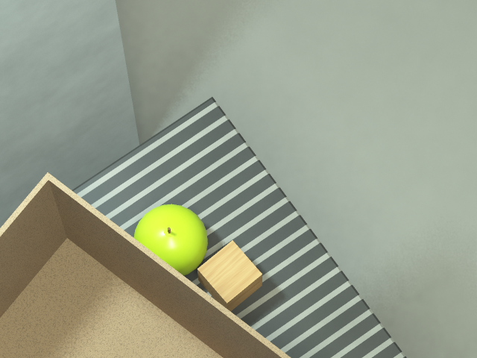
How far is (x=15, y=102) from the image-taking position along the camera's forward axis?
2.035 meters

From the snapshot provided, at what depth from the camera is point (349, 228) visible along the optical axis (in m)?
2.401

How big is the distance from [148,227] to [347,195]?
76.0cm

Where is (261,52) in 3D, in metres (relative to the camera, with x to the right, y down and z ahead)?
(0.028, -0.153, 2.467)

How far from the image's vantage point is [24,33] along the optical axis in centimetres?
190.1

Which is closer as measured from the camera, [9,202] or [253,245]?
[253,245]

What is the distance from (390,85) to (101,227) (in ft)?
3.042

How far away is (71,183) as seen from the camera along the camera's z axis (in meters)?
2.361

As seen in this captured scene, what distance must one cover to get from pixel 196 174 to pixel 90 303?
145 millimetres

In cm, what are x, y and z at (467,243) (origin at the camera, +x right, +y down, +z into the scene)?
(27.0, 7.6, 239.4)

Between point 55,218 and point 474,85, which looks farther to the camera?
point 474,85

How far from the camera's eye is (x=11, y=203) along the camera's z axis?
7.510 feet

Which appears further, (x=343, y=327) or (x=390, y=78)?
(x=390, y=78)

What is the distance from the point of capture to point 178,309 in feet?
5.430

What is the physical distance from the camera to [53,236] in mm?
1688

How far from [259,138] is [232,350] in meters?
0.815

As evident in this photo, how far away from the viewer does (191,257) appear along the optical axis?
168.1 centimetres
